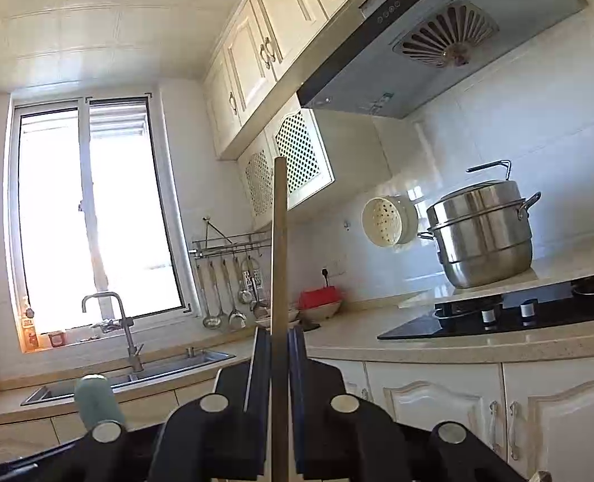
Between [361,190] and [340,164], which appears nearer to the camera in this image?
[340,164]

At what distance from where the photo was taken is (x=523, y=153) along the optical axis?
0.920m

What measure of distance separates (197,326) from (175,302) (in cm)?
18.5

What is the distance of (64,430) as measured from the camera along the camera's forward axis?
29.49 inches

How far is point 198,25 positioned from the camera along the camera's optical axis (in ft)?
4.921

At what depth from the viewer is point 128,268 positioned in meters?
1.614

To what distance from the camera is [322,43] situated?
42.20 inches

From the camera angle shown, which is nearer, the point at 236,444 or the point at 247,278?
the point at 236,444

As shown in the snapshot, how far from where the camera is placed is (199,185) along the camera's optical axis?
1.808 meters

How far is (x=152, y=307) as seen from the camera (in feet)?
5.357

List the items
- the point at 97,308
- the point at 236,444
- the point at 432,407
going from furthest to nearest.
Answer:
the point at 97,308, the point at 432,407, the point at 236,444

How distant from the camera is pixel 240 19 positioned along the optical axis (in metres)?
1.435

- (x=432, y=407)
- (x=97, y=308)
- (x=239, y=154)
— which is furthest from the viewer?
(x=239, y=154)

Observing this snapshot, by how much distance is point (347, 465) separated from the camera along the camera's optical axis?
6.2 cm

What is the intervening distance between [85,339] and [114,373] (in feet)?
0.751

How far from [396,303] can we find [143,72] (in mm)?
1863

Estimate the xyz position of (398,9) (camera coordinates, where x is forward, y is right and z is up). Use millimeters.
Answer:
(666, 249, 553)

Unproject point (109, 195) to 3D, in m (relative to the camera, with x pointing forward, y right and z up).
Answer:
(1.646, -0.998, 0.247)

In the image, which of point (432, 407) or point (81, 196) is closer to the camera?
point (432, 407)

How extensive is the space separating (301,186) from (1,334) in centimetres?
155.2

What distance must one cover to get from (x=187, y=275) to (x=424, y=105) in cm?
136.6

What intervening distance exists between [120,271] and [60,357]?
1.777ft

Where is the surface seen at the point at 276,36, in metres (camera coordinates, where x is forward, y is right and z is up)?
(1.216, -0.074, 0.824)
